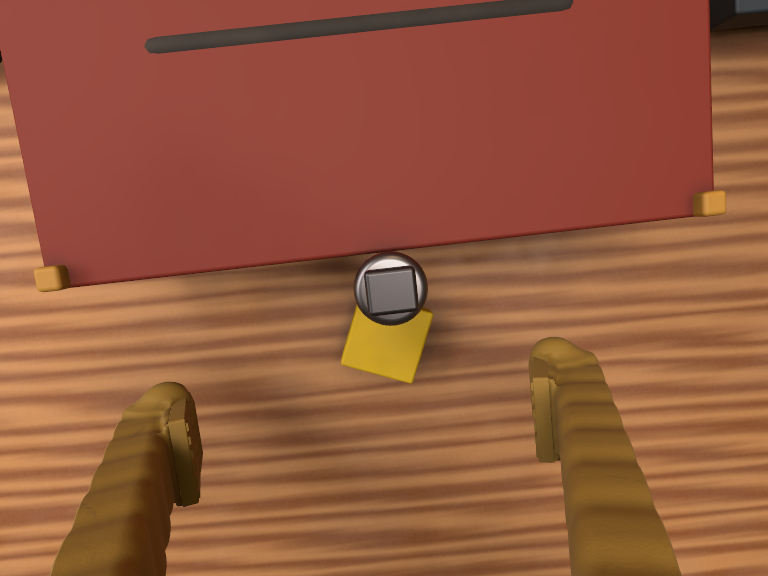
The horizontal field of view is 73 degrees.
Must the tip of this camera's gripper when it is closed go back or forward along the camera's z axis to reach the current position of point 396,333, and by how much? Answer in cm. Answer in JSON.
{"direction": "forward", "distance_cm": 11.4}

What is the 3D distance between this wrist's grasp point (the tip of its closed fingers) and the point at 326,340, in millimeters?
135

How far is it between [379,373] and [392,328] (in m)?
0.031

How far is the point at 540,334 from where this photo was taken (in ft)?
1.194

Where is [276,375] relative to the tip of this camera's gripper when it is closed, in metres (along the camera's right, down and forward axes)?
(-0.066, 0.010, 0.133)

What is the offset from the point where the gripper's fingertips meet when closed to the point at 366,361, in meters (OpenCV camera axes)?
(-0.003, -0.002, 0.115)

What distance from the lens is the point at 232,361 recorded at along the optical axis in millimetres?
359

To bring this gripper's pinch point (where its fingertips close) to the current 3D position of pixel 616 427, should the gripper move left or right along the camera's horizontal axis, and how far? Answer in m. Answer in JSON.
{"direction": "right", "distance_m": 0.073}

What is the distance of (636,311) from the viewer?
364mm

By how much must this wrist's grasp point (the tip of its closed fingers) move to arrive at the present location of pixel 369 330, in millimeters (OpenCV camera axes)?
(-1, -23, 113)

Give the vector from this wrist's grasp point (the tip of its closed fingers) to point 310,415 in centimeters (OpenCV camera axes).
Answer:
(-4.3, 3.9, 13.8)

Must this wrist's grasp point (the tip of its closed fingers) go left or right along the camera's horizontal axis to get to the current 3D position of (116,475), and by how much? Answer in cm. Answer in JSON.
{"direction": "left", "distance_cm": 6.9}

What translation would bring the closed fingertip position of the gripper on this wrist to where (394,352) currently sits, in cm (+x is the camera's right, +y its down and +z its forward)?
(1.5, -0.8, 11.5)

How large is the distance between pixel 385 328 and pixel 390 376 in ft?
0.107

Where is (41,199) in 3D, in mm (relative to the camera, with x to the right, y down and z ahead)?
(-137, -35, 210)

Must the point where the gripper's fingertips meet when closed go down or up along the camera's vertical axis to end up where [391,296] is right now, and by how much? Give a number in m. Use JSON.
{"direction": "up", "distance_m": 0.047}

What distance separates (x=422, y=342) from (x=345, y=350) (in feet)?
0.166

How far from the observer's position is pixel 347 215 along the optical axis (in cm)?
21.5

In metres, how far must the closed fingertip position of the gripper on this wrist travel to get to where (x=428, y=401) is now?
0.148

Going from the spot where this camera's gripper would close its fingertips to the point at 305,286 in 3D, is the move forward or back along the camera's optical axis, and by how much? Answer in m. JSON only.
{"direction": "forward", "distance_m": 0.125}
